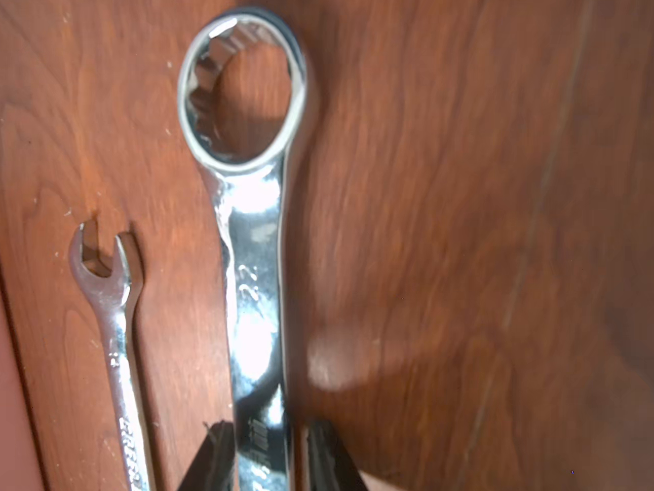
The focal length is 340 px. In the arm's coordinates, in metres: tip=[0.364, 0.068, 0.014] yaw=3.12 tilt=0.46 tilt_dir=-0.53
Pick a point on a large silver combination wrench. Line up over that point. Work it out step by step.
Large silver combination wrench: pixel (258, 277)
Spot straight below the gripper: (279, 445)
Error right in the picture ~ -0.004 m
Error up in the picture ~ 0.047 m
Picture right, in the arm's axes = (cos(yaw), sin(yaw)) = (cos(3.12), sin(3.12)) = (-1.000, 0.022)
Picture up, in the arm's axes = (-sin(yaw), cos(yaw)) = (-0.022, -1.000)
Move = error right * picture right + error up * picture up = -0.004 * (-1.000, 0.022) + 0.047 * (-0.022, -1.000) = (0.003, -0.047) m
New position = tip + move = (0.364, 0.068) + (0.003, -0.047) = (0.367, 0.021) m
Distance to move = sqrt(0.003**2 + (-0.047)**2) = 0.047 m
Already lined up (within 0.02 m)? 0.047 >= 0.02, so no
